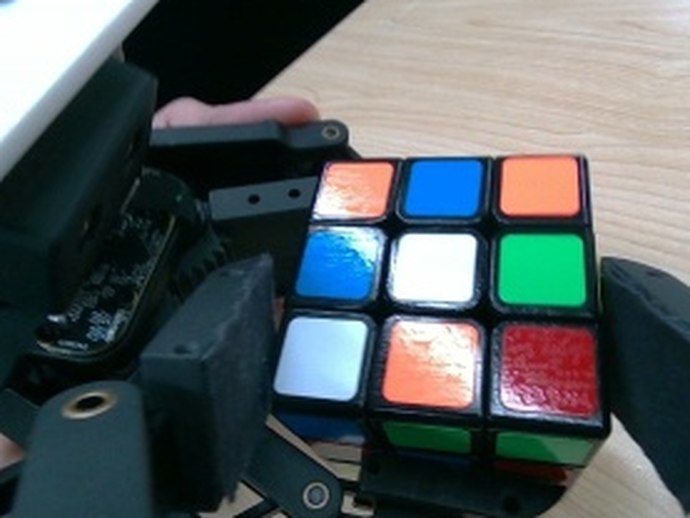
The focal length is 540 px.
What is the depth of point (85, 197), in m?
0.081
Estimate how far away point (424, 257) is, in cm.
9.4
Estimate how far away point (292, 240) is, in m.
0.141
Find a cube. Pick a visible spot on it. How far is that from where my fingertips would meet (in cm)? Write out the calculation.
Where the fingertips would meet: at (432, 292), depth ≈ 11.2 cm
Cube: at (442, 300), depth ≈ 8.9 cm
Forward = object depth − fingertip depth = 8.9 − 11.2 = -2.3 cm
Right of the fingertips ≈ 0.0 cm
Down from the fingertips ≈ 0.0 cm
Distance = √(forward² + right² + down²) = √((-2.3)² + 0.0² + 0.0²) = 2.3 cm
